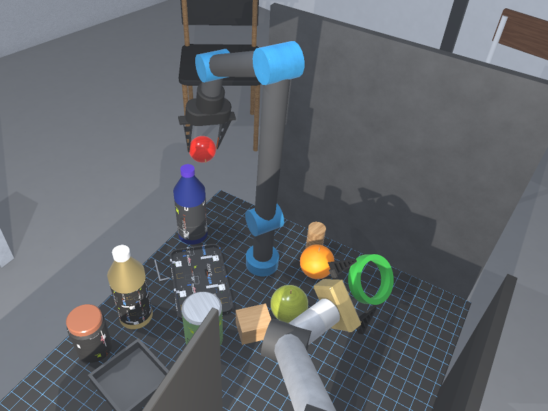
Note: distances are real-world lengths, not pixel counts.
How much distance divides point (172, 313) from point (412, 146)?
686 millimetres

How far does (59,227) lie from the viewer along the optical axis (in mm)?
2406

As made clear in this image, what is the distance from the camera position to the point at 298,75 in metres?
0.787

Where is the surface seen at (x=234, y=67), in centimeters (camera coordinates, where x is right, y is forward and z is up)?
(-7.0, 88.7, 24.5)

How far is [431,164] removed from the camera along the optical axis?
1227 millimetres

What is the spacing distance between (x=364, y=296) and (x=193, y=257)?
1.338ft

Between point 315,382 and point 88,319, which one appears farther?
point 88,319

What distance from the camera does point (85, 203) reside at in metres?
2.531

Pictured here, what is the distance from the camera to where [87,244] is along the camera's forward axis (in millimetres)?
2337

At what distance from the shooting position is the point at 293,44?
2.531 ft

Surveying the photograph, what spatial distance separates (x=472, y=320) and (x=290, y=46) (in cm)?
176.0

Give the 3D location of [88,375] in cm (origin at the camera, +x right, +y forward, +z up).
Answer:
(-33.4, 90.4, -30.6)

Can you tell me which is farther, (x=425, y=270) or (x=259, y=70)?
(x=425, y=270)

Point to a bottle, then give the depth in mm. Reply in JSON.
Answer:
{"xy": [190, 207], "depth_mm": 1093}

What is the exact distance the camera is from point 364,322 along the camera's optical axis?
3.120 feet

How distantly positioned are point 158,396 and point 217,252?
2.232 ft

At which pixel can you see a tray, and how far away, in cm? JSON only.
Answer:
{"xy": [129, 377], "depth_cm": 92.6}

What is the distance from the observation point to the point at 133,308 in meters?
0.958

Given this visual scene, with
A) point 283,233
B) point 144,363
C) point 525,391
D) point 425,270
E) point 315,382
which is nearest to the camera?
point 315,382

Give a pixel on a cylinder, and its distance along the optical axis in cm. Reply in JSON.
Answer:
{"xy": [316, 234], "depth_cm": 112.6}
